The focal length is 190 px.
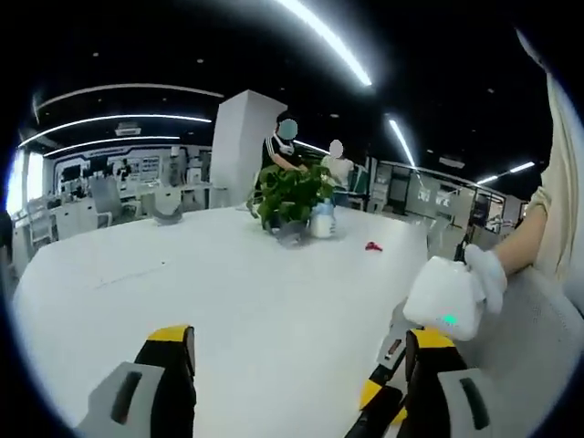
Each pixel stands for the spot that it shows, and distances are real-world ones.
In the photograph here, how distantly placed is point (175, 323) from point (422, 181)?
5.334 metres

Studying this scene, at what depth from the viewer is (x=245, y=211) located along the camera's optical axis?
112.9 cm

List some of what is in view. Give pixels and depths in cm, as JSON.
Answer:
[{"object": "potted plant", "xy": [290, 196], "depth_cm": 72.8}, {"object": "small white bottle", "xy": [323, 222], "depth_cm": 74.2}]

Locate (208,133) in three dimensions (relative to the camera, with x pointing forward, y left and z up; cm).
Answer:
(371.9, 224.4, 242.3)

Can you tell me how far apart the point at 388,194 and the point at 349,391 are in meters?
5.196

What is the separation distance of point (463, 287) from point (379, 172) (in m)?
5.320

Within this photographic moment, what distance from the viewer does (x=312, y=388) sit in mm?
188

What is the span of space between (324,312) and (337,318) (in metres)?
0.028

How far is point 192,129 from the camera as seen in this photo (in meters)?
3.562

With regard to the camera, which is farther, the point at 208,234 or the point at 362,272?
the point at 208,234

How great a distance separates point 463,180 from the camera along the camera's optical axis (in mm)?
3551

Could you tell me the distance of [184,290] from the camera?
33.9cm

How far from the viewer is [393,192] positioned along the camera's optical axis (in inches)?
181.75

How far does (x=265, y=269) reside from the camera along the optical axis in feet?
1.591

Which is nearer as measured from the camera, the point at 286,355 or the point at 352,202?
the point at 286,355

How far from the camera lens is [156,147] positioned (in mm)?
3396

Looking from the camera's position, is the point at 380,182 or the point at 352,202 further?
the point at 380,182

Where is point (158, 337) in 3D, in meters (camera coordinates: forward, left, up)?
(0.073, 0.080, -0.056)
